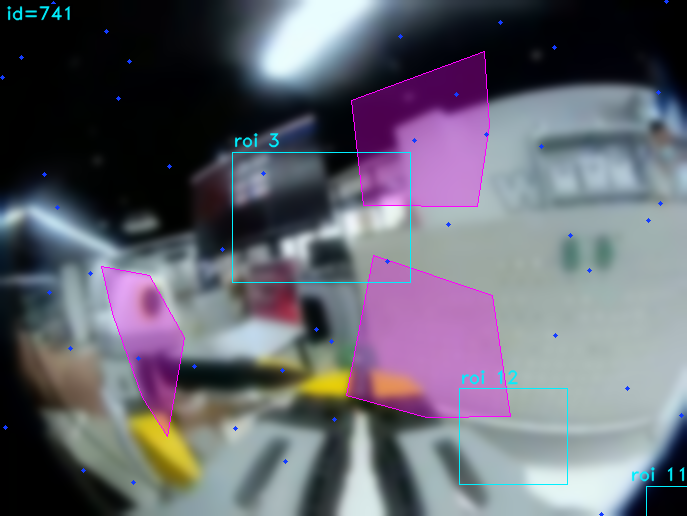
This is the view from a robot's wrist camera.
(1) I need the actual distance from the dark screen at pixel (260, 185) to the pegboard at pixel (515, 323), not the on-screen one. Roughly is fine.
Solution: approximately 73 centimeters
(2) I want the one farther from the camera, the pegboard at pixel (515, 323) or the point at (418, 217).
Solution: the point at (418, 217)
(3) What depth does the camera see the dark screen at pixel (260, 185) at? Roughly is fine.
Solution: approximately 64 centimeters
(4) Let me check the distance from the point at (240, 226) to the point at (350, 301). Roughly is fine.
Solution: approximately 193 centimeters
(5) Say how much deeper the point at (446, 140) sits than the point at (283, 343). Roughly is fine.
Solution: approximately 169 centimeters
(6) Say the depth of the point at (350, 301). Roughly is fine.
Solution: approximately 250 centimeters
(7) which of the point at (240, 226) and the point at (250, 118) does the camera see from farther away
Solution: the point at (250, 118)
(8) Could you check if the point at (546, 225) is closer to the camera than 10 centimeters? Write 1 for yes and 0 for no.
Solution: 0
